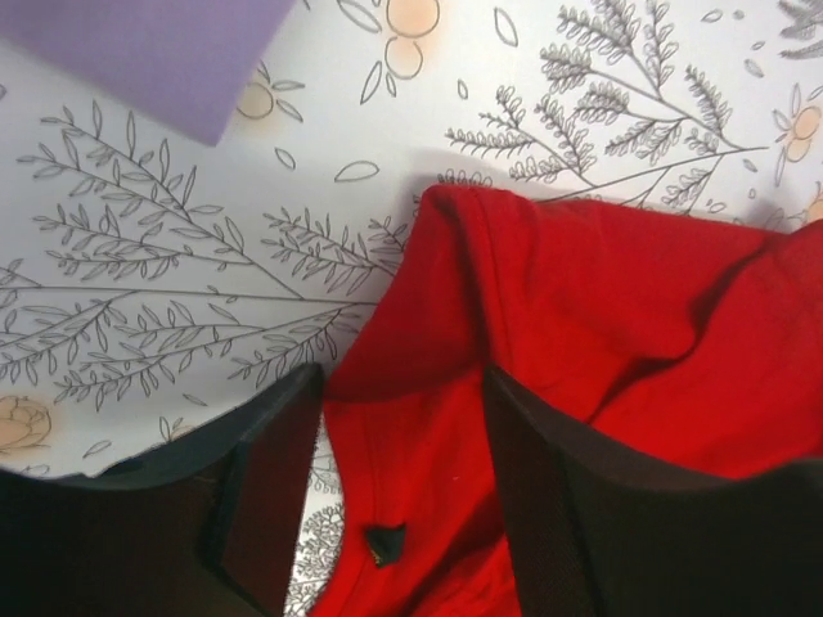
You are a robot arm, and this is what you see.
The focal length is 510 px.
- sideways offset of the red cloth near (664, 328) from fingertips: Right by 9 centimeters.
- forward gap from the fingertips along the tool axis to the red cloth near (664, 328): 2 centimeters.
